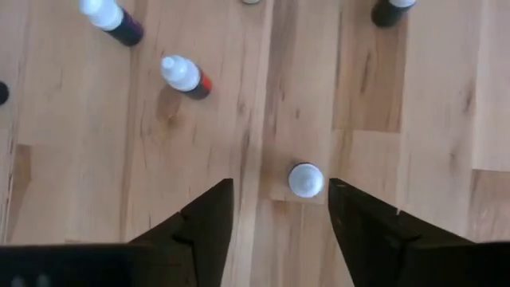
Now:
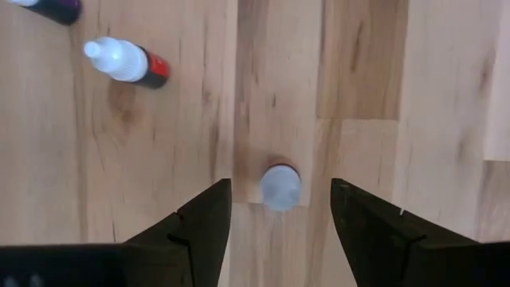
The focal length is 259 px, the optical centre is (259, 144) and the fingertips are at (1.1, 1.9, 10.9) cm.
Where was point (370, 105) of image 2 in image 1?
[377, 120]
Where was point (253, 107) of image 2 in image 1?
[280, 118]
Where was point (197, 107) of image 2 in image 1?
[232, 116]
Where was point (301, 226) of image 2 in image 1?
[317, 222]
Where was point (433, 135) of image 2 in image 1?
[429, 146]
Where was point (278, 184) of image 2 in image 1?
[299, 183]
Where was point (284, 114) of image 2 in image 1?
[305, 124]
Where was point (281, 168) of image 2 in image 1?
[302, 169]
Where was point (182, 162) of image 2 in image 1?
[216, 162]
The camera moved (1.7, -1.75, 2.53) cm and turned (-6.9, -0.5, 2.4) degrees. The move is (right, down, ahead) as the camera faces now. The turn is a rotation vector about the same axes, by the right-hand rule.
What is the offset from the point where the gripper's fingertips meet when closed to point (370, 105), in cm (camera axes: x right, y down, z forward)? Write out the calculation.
Match in image 1: (377, 120)
Lens distortion: small
Without the rotation = (377, 120) rotated by (6.9, 0.5, -2.4) degrees = (380, 83)
Disparity in y = 83 - 105 = -22 px
Pixels from centre = 83 - 144 = -61 px
Depth = (focal length × move down - pixels from centre × move ahead) / disparity = (259 × (-1.75) - (-61) × 2.53) / (-22) = (-453.25 - (-154.33)) / (-22) = -298.92 / (-22) = 13.6 cm
Right of the camera = (x - centre x) × depth / focal length = (370 - 259) × 13.6 / 259 = 5.8 cm
Down from the camera = (y - centre y) × depth / focal length = (105 - 144) × 13.6 / 259 = -2.0 cm
From the fingertips = (right, down, depth) - fingertips = (5.8, -2.0, 13.6) - (1.1, 1.9, 10.9) = (4.7, -3.9, 2.7) cm
Between the fingers? no
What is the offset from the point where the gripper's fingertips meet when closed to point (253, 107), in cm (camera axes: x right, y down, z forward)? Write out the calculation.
Match in image 1: (280, 118)
Lens distortion: small
Without the rotation = (280, 118) rotated by (6.9, 0.5, -2.4) degrees = (281, 85)
Disparity in x = 281 - 253 = 28 px
Pixels from centre = 281 - 259 = 22 px
Depth = (focal length × move right - pixels from centre × move ahead) / disparity = (259 × 1.7 - 22 × 2.53) / 28 = (440.3 - 55.66) / 28 = 384.64 / 28 = 13.7 cm
Right of the camera = (x - centre x) × depth / focal length = (253 - 259) × 13.7 / 259 = -0.3 cm
Down from the camera = (y - centre y) × depth / focal length = (107 - 144) × 13.7 / 259 = -2.0 cm
From the fingertips = (right, down, depth) - fingertips = (-0.3, -2.0, 13.7) - (1.1, 1.9, 10.9) = (-1.4, -3.9, 2.8) cm
Between the fingers? no
